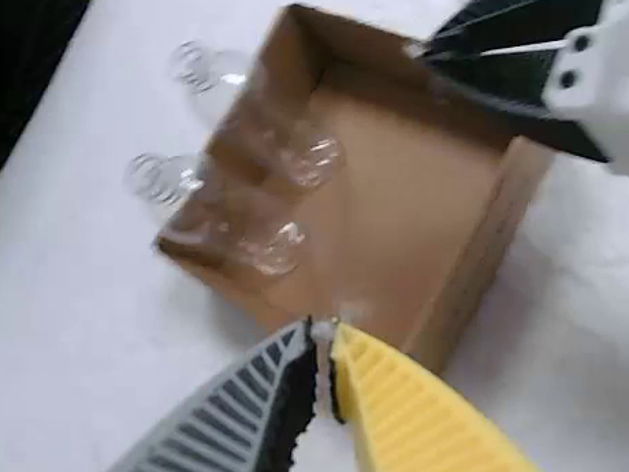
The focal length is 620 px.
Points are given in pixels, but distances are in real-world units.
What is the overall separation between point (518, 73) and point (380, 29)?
0.149 m

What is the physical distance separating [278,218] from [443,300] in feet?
0.457

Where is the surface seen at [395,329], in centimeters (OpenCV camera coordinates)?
(4.2, 4.8, 32.0)

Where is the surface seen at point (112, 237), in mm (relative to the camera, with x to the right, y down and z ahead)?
(-141, 1, 444)

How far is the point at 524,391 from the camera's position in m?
0.279

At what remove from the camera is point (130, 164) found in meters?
0.456

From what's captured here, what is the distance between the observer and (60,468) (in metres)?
0.401

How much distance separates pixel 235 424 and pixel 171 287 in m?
0.313

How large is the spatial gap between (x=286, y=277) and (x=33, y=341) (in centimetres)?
20.9

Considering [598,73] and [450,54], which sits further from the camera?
[450,54]

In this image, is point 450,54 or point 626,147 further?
point 450,54

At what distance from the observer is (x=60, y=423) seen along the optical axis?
0.415 metres

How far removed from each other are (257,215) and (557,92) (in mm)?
229

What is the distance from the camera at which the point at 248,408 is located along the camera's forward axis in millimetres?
103

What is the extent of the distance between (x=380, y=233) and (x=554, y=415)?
0.421 ft

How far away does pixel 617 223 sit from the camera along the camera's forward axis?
0.280m

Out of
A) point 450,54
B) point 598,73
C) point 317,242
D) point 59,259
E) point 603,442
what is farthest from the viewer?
point 59,259

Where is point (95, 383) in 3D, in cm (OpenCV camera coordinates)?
(-14.1, 9.5, 41.2)

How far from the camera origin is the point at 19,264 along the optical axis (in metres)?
0.483

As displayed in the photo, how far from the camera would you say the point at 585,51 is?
145 millimetres

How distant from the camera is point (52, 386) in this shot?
1.412 feet

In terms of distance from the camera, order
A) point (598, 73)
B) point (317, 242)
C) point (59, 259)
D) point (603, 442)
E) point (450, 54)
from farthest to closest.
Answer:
point (59, 259) > point (317, 242) > point (603, 442) > point (450, 54) > point (598, 73)

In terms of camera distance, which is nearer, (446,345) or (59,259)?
(446,345)
